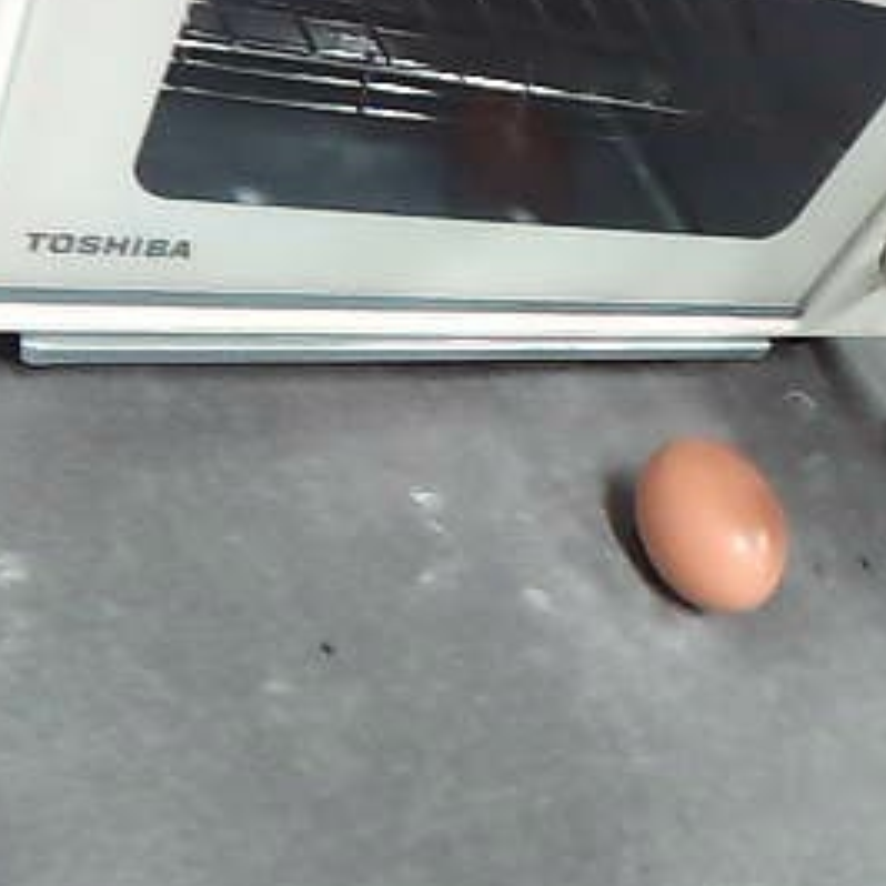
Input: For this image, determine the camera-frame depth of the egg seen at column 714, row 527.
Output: 46.2 centimeters
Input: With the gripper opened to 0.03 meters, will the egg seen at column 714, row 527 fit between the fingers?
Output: no
